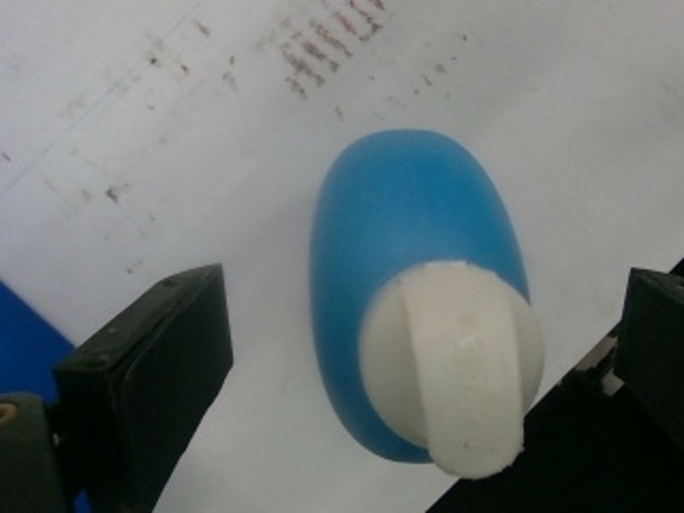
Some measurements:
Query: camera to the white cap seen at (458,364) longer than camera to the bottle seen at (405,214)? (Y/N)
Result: N
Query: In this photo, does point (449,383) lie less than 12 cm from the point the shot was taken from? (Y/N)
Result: Y
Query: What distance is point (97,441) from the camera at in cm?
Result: Its depth is about 6.6 cm.
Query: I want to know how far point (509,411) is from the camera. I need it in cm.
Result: Somewhere near 7.0 cm.
